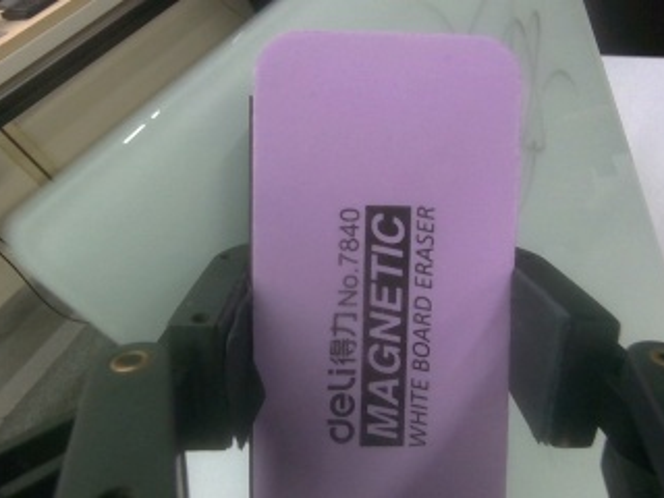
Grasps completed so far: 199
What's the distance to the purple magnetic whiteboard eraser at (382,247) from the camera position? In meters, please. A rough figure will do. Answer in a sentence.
Looking through the camera, the purple magnetic whiteboard eraser at (382,247) is about 0.09 meters away.

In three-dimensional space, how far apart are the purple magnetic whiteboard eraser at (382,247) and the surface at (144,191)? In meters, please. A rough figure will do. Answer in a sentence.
A string stretched from the purple magnetic whiteboard eraser at (382,247) to the surface at (144,191) would measure 0.05 meters.

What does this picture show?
A close-up view of a purple magnetic whiteboard eraser held between two dark gripper fingers, with a pale greenish glassy surface behind it.

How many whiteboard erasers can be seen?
There is one whiteboard eraser.

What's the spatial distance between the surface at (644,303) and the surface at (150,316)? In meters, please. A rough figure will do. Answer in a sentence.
The straight-line distance between the surface at (644,303) and the surface at (150,316) is 0.26 meters.

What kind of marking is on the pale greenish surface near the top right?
It has faint, looping grey scribbles.

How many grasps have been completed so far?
199 grasps

